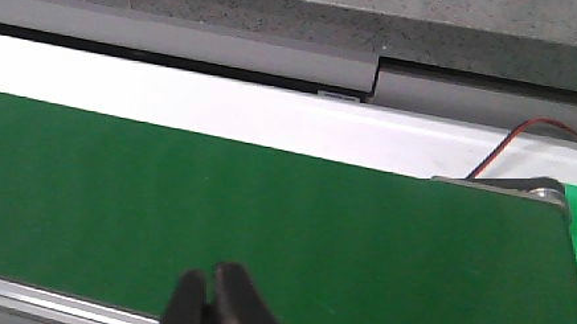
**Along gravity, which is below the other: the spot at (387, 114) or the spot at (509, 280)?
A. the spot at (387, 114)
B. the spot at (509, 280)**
A.

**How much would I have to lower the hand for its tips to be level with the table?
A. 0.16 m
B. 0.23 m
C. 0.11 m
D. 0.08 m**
B.

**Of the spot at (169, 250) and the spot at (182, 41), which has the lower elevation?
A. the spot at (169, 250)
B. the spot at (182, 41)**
B.

